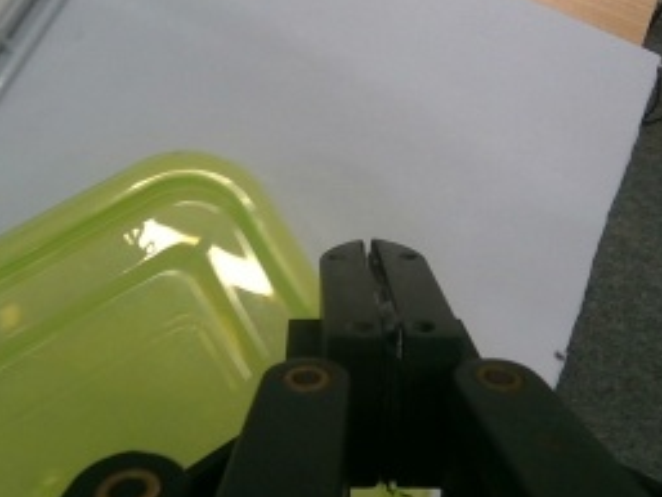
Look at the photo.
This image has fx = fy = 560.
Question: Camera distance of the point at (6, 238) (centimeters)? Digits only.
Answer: 17.4

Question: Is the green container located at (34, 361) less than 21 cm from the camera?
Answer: Yes.

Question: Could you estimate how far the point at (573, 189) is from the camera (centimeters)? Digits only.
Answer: 20.4

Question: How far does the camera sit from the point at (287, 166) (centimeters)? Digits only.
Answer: 19.5

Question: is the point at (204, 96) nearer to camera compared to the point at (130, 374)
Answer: No.

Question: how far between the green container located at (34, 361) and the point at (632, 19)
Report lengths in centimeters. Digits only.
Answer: 25.8

